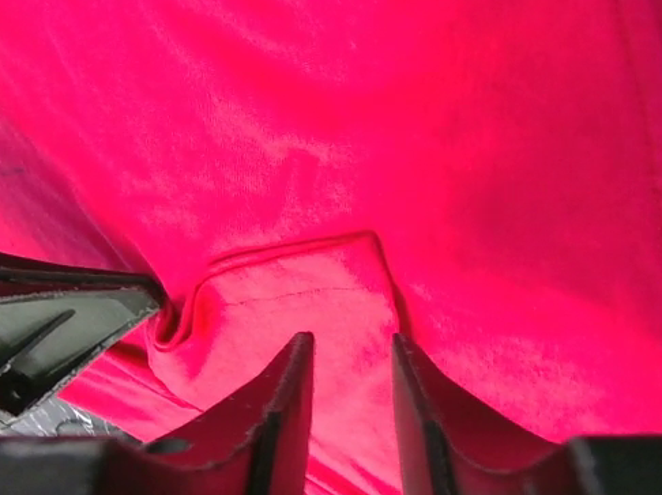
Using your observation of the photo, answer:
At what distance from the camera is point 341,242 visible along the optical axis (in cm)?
17.3

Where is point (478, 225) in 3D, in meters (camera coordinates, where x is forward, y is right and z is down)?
(0.143, 0.040, -0.006)

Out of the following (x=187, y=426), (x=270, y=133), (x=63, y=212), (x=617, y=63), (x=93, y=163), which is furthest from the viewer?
(x=63, y=212)

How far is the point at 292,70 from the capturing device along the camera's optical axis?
0.150 metres

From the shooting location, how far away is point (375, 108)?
14.2 cm

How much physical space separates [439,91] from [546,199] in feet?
0.122

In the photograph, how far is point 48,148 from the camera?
245 mm

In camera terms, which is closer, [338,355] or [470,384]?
[470,384]

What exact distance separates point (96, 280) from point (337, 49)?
16.5cm

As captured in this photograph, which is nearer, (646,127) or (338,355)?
(646,127)

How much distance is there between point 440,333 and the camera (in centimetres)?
17.1

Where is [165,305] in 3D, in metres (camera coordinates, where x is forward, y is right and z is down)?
(0.258, -0.079, 0.028)

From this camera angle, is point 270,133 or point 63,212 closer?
point 270,133

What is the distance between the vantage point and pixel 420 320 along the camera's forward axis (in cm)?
17.3

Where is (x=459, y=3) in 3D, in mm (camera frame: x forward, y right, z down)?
(117, 28, -53)

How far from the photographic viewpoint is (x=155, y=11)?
165 millimetres

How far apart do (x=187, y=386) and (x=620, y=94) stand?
24.4 centimetres

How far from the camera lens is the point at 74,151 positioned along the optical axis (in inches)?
9.21

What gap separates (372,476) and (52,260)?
8.42 inches

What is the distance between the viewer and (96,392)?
0.389 m

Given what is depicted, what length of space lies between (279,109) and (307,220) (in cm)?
3.8

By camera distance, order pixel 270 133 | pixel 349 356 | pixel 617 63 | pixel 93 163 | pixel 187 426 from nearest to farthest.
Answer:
1. pixel 187 426
2. pixel 617 63
3. pixel 270 133
4. pixel 349 356
5. pixel 93 163

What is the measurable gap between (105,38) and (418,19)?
0.377 feet
